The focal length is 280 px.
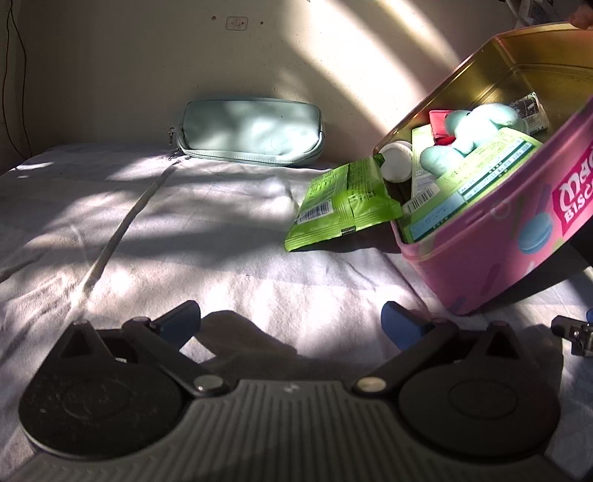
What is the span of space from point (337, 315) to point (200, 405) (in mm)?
125

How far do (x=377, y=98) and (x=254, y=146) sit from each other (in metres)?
0.209

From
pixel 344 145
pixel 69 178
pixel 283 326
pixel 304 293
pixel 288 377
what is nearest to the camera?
pixel 288 377

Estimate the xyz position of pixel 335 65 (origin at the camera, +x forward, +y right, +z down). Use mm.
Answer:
(355, 70, -262)

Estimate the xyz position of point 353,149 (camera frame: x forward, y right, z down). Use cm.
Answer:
(43.4, 10.6, -14.7)

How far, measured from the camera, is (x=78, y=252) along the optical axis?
176mm

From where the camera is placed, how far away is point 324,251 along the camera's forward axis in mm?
219

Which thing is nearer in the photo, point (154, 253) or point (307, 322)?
point (307, 322)

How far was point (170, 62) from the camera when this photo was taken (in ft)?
1.157

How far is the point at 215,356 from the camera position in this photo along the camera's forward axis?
0.432 feet

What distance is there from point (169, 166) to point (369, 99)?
0.313 metres

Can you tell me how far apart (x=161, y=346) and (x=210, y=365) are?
0.061 m

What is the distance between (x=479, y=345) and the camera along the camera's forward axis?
0.224ft

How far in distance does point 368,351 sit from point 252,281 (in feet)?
0.285

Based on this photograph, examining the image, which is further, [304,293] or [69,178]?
[69,178]

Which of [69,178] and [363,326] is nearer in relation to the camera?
[363,326]

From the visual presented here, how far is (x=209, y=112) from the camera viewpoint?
0.369 m

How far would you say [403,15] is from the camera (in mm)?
293

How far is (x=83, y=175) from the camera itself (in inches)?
11.71

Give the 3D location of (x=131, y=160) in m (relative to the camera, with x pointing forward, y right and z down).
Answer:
(0.350, -0.232, -0.116)

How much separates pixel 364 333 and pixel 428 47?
17.03 inches

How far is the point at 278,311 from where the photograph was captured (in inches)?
6.43

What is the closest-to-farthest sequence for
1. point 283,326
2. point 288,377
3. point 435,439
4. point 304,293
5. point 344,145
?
point 435,439, point 288,377, point 283,326, point 304,293, point 344,145
